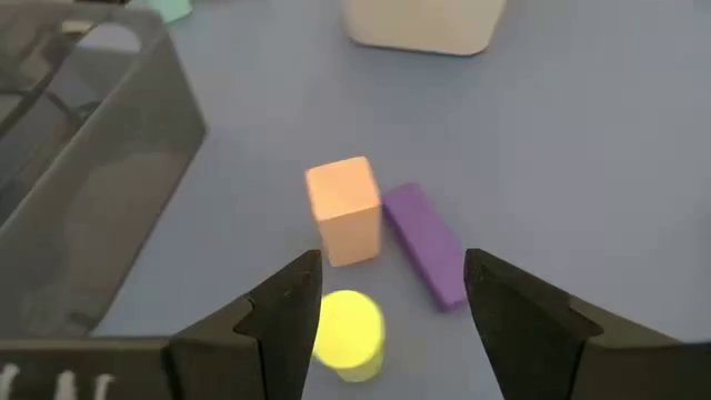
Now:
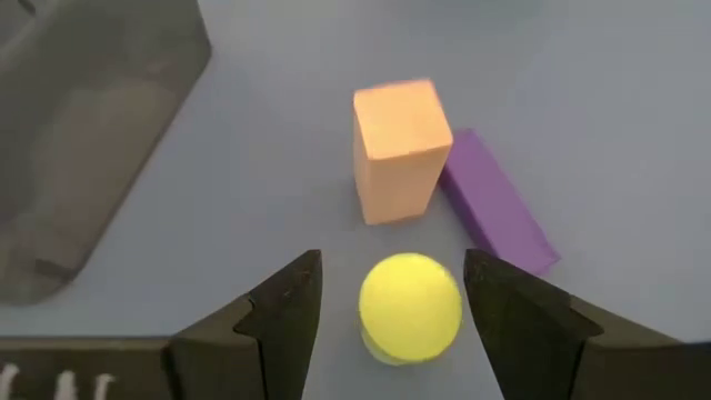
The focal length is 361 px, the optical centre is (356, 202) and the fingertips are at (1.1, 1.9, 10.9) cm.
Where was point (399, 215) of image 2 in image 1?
[357, 257]
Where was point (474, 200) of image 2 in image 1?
[415, 243]
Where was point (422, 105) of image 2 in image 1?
[358, 176]
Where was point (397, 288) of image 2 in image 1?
[340, 314]
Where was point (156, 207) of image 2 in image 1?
[161, 264]
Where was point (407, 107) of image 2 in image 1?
[347, 178]
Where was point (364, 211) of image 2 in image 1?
[329, 257]
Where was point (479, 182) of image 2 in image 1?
[419, 228]
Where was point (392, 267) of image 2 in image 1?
[336, 299]
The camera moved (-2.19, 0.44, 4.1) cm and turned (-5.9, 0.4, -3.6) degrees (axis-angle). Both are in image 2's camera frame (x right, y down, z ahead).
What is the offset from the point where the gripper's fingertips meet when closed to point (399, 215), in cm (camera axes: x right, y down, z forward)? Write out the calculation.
Match in image 1: (357, 257)
Lens distortion: small
With the camera's turn undone = (357, 257) rotated by (5.9, -0.4, 3.6) degrees = (352, 219)
Disparity in x = 352 - 399 = -47 px
Pixels from centre = 352 - 356 = -4 px
Depth = (focal length · move right - pixels from centre · move ahead) / disparity = (361 · (-2.19) - (-4) · 4.1) / (-47) = (-790.59 - (-16.4)) / (-47) = -774.19 / (-47) = 16.5 cm
Right of the camera = (x - centre x) · depth / focal length = (399 - 356) · 16.5 / 361 = 2.0 cm
Down from the camera = (y - centre y) · depth / focal length = (215 - 202) · 16.5 / 361 = 0.6 cm
From the fingertips = (right, down, depth) - fingertips = (2.0, 0.6, 16.5) - (1.1, 1.9, 10.9) = (0.9, -1.3, 5.6) cm
Would the fingertips close on that exact spot? no
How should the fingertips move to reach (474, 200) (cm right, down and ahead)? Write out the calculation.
Match in image 1: (415, 243)
Lens distortion: small
With the camera's turn undone = (415, 243) rotated by (5.9, -0.4, 3.6) degrees = (411, 209)
Disparity in x = 411 - 474 = -63 px
Pixels from centre = 411 - 356 = 55 px
Depth = (focal length · move right - pixels from centre · move ahead) / disparity = (361 · (-2.19) - 55 · 4.1) / (-63) = (-790.59 - 225.5) / (-63) = -1016.09 / (-63) = 16.1 cm
Right of the camera = (x - centre x) · depth / focal length = (474 - 356) · 16.1 / 361 = 5.3 cm
Down from the camera = (y - centre y) · depth / focal length = (200 - 202) · 16.1 / 361 = -0.1 cm
From the fingertips = (right, down, depth) - fingertips = (5.3, -0.1, 16.1) - (1.1, 1.9, 10.9) = (4.2, -2.0, 5.2) cm
Would the fingertips close on that exact spot? no
